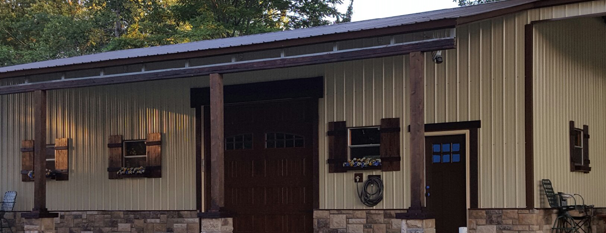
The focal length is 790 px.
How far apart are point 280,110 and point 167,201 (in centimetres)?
274

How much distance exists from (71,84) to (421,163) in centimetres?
570

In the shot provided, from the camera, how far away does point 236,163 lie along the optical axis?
13.8 meters

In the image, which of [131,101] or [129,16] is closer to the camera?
[131,101]

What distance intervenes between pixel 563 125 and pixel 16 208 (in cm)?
1049

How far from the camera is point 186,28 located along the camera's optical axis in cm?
2720

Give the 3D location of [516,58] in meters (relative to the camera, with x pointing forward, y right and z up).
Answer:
(11.22, 3.04, 0.82)

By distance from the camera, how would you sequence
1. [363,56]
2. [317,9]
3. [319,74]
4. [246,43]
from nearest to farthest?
[363,56]
[246,43]
[319,74]
[317,9]

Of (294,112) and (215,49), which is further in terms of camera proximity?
(294,112)

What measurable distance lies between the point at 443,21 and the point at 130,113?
25.7 ft

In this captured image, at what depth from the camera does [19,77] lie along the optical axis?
44.9ft

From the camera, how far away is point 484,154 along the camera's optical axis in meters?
11.4

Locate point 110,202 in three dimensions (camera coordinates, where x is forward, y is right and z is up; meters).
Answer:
(14.87, -3.57, -1.60)

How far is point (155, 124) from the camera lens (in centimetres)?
1446

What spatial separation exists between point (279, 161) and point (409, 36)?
123 inches

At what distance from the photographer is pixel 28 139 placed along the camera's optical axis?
1580 cm

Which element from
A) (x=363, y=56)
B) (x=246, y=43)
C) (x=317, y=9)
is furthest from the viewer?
(x=317, y=9)

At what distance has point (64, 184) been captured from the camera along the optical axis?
50.8ft

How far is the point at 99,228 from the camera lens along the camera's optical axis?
1495 cm

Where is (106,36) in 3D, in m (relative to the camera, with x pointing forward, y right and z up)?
(30.00, -7.36, 3.01)

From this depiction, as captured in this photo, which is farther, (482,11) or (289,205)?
(289,205)

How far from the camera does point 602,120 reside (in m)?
14.5

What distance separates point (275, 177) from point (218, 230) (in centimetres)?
363
